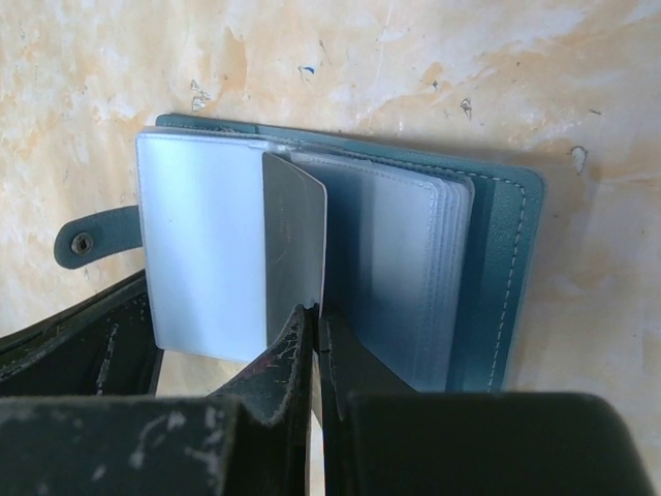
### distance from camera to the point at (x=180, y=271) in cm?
18.7 cm

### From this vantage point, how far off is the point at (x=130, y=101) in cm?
20.7 cm

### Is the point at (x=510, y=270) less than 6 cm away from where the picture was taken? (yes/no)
no

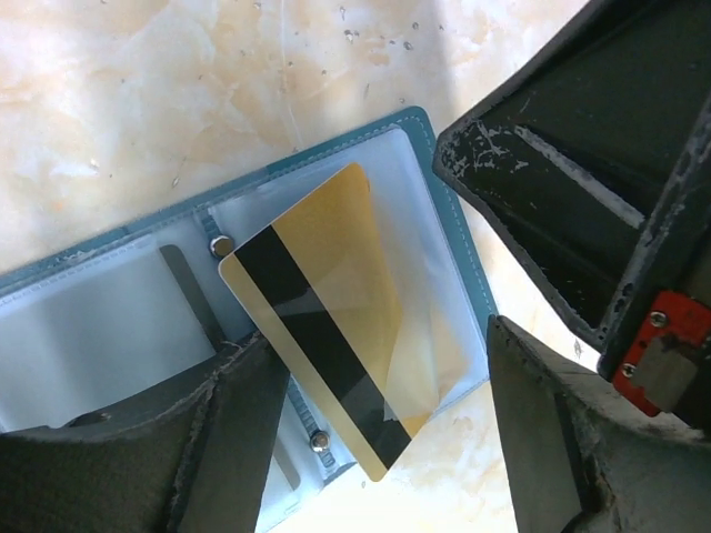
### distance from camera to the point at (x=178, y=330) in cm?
13.8 cm

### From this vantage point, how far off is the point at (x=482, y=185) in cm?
11.7 cm

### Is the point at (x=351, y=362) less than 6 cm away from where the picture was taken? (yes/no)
no

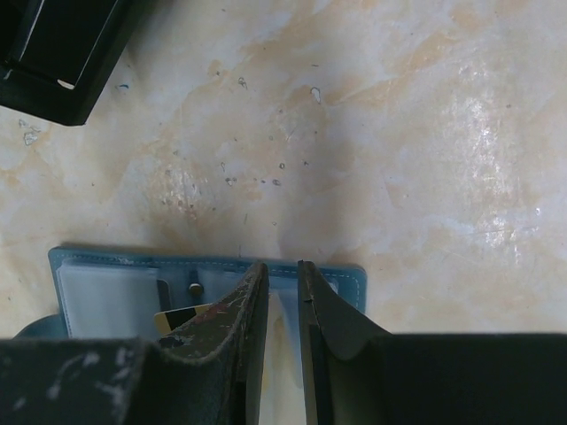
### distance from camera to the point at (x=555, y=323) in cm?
15.3 cm

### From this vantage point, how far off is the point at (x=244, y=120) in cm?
15.9 cm

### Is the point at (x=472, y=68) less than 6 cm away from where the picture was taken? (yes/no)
no

